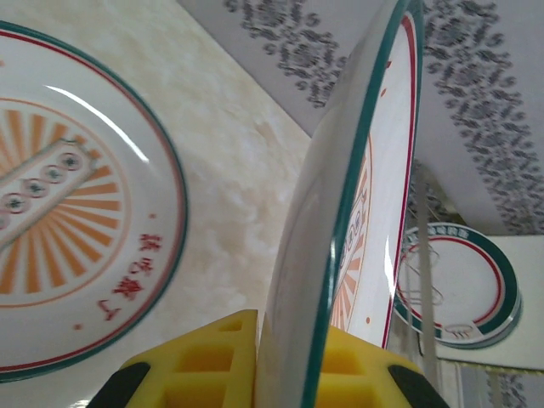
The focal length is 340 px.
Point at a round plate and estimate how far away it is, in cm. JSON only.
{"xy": [93, 195], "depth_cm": 23.1}
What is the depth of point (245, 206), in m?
0.345
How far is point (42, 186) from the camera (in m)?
0.209
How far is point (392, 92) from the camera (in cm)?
14.0
